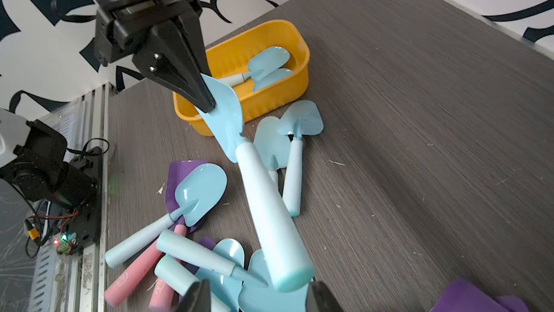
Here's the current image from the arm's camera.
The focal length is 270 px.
Input: From the camera's perspective, if the gripper moves sideways to knock the pink handle located at (162, 297) aside, is the gripper side closest to the pink handle located at (162, 297) its right or left?
Output: left
Input: Along the camera's left-right direction, which way would the pink handle located at (162, 297) have to move to get closer to the pale handle located at (289, 262): right or left?
Output: right
